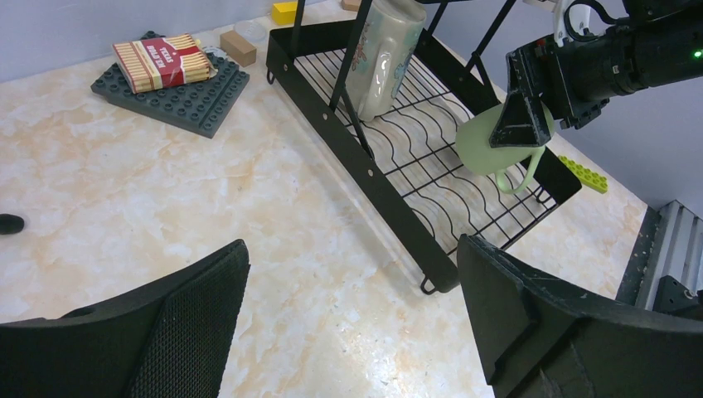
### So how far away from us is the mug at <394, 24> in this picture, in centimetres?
40.9

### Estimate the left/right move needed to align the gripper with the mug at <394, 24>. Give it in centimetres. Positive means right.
4.1

